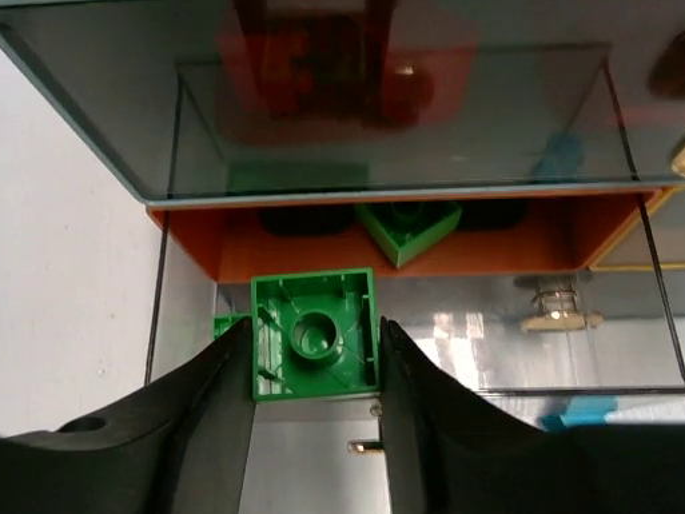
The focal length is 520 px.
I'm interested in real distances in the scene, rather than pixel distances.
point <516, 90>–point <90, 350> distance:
288mm
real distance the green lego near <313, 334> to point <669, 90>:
102mm
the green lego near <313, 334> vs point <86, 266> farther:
point <86, 266>
